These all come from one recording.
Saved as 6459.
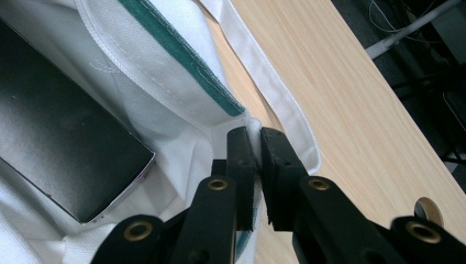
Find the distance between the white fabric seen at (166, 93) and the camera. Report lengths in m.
0.105
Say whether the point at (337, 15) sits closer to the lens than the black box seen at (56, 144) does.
No.
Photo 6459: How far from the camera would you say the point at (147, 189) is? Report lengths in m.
0.174
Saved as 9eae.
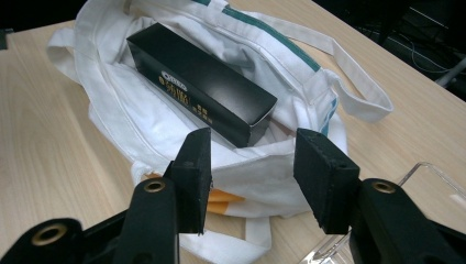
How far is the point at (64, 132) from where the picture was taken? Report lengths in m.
0.260
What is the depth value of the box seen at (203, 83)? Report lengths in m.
0.249
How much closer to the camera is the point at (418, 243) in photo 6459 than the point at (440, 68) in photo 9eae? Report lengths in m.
1.430
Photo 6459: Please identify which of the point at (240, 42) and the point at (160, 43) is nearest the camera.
point at (160, 43)
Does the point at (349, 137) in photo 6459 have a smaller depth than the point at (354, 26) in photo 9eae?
Yes.
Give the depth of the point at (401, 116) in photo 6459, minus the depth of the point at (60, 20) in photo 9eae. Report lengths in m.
-0.121
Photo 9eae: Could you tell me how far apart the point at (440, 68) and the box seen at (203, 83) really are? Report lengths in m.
1.845
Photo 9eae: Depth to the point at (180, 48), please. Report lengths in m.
0.275
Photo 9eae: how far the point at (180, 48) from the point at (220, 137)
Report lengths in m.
0.111
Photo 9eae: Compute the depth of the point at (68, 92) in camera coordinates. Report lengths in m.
0.293
